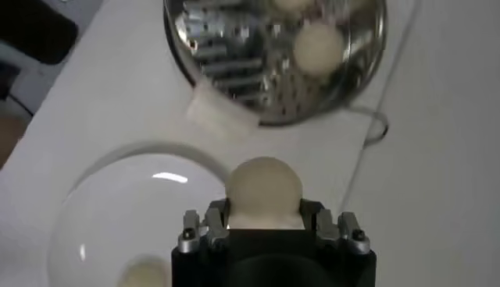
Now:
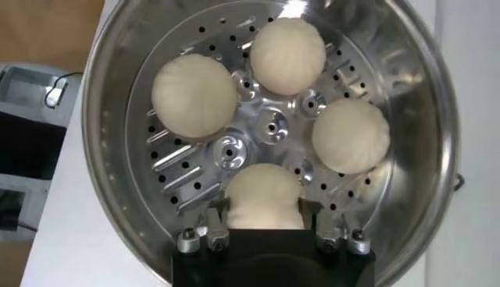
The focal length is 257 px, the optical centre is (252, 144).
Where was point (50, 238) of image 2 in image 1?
[73, 73]
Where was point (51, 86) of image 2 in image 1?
out of view
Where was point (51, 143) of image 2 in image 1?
[58, 30]
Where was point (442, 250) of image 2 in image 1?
[361, 183]
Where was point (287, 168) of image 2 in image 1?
[272, 55]
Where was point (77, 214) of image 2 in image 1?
[99, 63]
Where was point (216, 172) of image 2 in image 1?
[224, 40]
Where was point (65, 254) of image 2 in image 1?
[82, 89]
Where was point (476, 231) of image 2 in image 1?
[388, 178]
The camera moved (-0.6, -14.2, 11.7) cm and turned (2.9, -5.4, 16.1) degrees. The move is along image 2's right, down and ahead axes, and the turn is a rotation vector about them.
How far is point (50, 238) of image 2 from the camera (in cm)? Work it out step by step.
In image 1: (73, 73)
Lens distortion: small
With the camera's turn undone = (73, 73) rotated by (-2.9, 5.4, -16.1) degrees = (98, 136)
Disparity in y = 136 − 238 = -102 px
Pixels from centre = 136 − 144 = -8 px
Depth = (focal length × move down − pixels from centre × move ahead) / disparity = (257 × (-14.2) − (-8) × 11.7) / (-102) = (-3649.4 − (-93.6)) / (-102) = -3555.8 / (-102) = 34.9 cm
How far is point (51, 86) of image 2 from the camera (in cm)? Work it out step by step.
In image 1: out of view, so can't triangulate
Depth ≈ 84.0 cm
